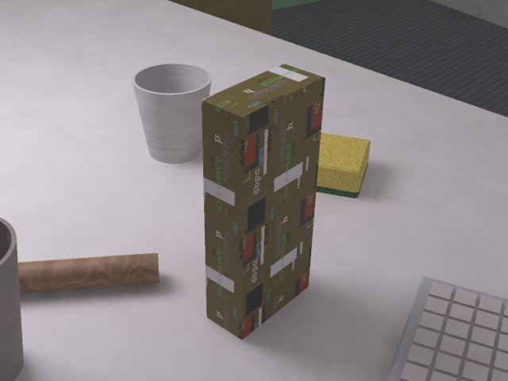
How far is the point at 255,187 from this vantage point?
455 millimetres

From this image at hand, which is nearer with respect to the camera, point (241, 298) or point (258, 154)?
point (258, 154)

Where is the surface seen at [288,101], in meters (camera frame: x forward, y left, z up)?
(0.447, -0.022, 0.057)

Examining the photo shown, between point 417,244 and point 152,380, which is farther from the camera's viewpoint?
point 417,244

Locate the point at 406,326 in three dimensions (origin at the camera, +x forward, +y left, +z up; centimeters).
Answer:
(51.7, -11.4, -10.2)

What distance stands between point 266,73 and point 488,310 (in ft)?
0.817

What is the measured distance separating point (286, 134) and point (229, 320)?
152mm

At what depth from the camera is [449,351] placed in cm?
49.1

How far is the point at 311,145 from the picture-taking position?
0.490 m

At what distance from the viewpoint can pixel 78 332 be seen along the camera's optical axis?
1.714 feet

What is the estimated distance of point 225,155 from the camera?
445 millimetres

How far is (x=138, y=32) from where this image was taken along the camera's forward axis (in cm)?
107.5

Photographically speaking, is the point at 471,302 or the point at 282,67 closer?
the point at 282,67

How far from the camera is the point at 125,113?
83.5cm

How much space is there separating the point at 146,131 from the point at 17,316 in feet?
1.006

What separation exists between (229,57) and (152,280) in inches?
20.09

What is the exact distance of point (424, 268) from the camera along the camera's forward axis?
1.954ft
